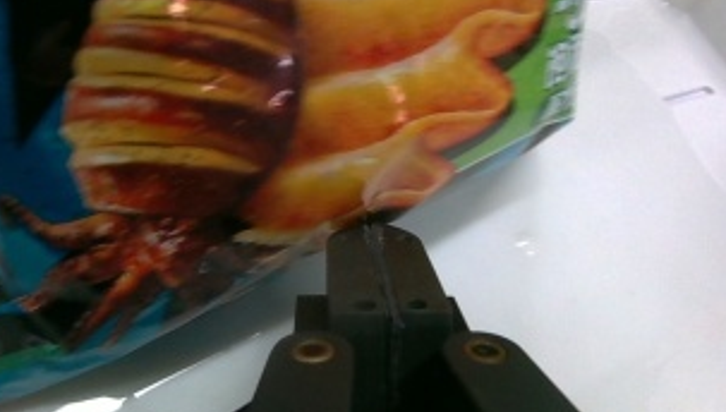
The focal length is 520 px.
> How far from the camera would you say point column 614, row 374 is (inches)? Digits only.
5.8
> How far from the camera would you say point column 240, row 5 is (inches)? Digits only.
2.5
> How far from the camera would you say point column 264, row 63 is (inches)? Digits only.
2.7
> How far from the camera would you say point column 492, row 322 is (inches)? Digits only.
5.6
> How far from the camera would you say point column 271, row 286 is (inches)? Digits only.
4.7
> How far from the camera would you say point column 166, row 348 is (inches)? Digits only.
4.2
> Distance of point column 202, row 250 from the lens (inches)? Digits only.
3.0
